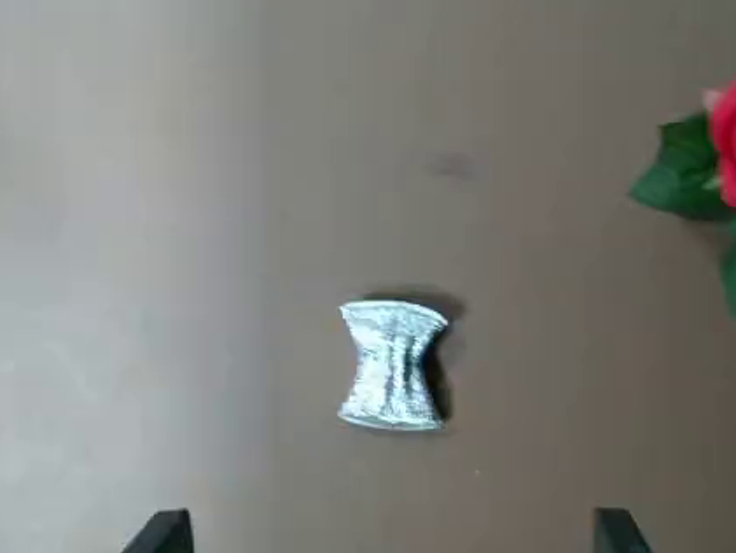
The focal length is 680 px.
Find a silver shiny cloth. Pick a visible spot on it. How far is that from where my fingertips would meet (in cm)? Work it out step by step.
Where the fingertips would meet: pixel (398, 516), depth ≈ 15.6 cm
Silver shiny cloth: pixel (392, 329), depth ≈ 60.8 cm
Forward = object depth - fingertip depth = 60.8 - 15.6 = 45.2 cm
Right of the fingertips ≈ -3.0 cm
Down from the fingertips ≈ -1.0 cm
Straight-line distance = √(forward² + right² + down²) = √(45.2² + (-3.0)² + (-1.0)²) = 45.3 cm
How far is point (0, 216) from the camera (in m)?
0.630
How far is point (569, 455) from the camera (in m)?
0.627
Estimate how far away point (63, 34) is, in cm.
61.4
